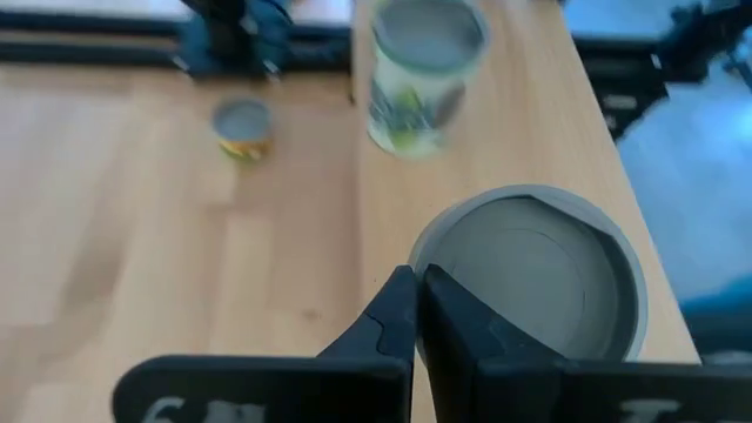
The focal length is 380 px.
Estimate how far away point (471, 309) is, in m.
0.076
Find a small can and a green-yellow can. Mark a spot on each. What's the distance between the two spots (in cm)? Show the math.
Small can: at (244, 127), depth ~ 41.2 cm
Green-yellow can: at (420, 72), depth ~ 20.6 cm
Gap across the image ~ 16.9 cm
Depth gap = 41.2 - 20.6 = 20.6 cm
Total distance = sqrt(gap across the image**2 + depth gap**2) = sqrt(16.9**2 + 20.6**2) = 26.6 cm
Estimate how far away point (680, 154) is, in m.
1.540
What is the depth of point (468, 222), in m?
0.120
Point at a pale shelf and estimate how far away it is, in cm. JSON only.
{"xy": [140, 235], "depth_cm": 38.2}
